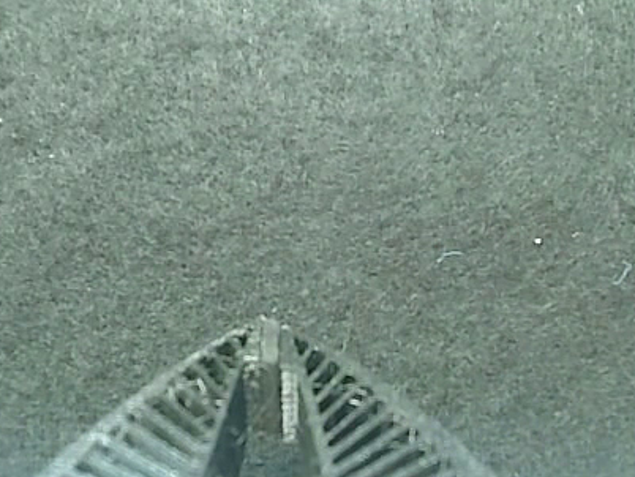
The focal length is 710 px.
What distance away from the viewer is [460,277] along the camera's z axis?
0.14 metres

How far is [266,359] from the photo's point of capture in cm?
12.2

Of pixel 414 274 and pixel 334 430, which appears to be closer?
pixel 334 430

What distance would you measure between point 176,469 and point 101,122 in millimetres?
79

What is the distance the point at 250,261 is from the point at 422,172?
0.124 feet

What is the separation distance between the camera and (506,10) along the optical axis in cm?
13.9

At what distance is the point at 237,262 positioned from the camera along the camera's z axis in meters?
0.14

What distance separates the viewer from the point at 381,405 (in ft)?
0.35

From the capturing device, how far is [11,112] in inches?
5.80

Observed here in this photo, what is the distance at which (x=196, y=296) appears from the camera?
0.460 feet

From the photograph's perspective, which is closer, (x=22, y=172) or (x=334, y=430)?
(x=334, y=430)

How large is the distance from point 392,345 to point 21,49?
97 mm

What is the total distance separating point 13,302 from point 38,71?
0.156ft

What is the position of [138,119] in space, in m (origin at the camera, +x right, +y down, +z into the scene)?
(-0.036, -0.024, 0.145)

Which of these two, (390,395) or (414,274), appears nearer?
(390,395)

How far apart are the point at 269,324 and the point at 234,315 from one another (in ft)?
0.04

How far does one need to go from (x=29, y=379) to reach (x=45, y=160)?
44 millimetres

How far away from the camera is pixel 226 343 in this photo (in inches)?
4.80

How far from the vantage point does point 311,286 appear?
0.14m

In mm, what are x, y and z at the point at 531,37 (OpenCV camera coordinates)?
(41, -39, 138)

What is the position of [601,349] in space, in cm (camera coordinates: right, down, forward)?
(5.3, 2.1, 13.2)
